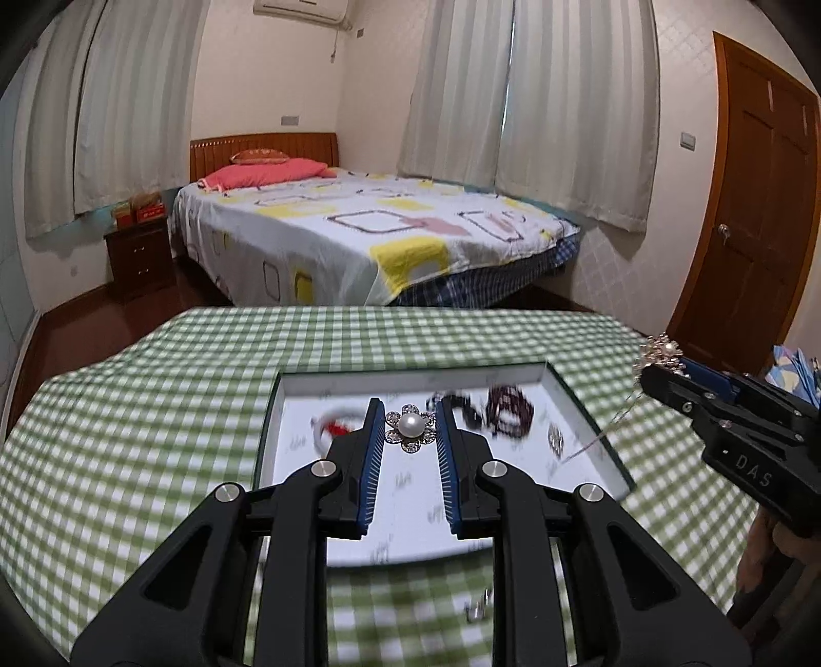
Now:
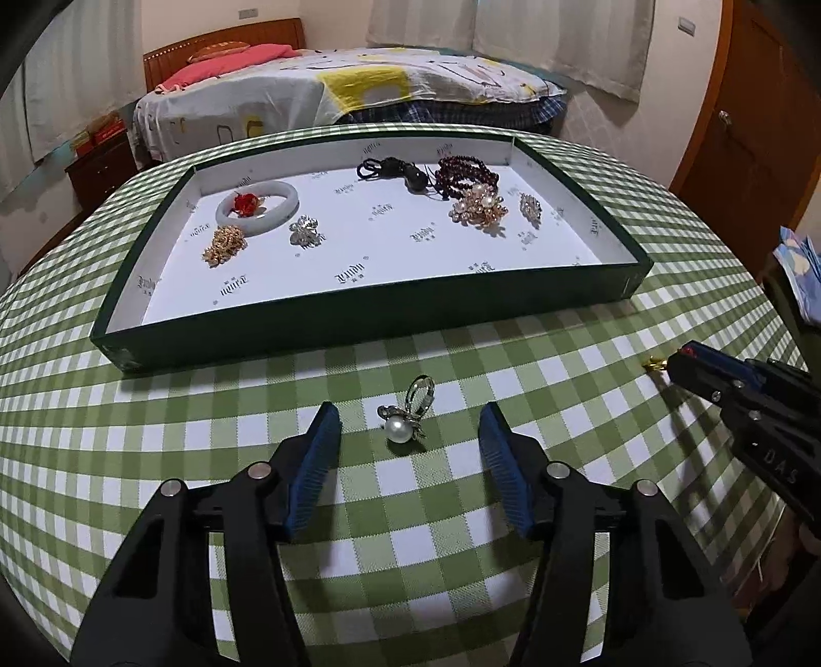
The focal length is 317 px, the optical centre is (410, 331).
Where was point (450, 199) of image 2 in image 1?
[498, 434]
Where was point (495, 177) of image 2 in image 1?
[531, 410]
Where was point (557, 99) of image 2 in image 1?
[572, 239]
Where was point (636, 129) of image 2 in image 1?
[642, 258]
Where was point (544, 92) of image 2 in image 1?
[560, 234]
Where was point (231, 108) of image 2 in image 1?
[280, 250]
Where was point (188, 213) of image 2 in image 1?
[279, 419]
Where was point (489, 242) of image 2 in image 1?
hidden
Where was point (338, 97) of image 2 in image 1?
[389, 278]
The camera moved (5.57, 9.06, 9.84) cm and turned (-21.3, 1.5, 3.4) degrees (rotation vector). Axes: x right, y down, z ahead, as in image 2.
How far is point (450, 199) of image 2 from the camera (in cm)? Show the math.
In image 1: (498, 434)
Lens distortion: too large to triangulate
Depth: about 24.2 cm
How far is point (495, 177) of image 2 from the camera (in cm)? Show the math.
In image 1: (531, 410)
Lens distortion: too large to triangulate
Depth: about 25.4 cm
